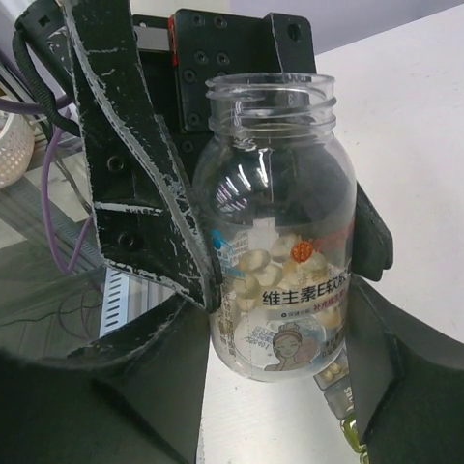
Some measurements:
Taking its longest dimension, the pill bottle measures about 3.4 inches.
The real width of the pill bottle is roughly 1.6 inches.
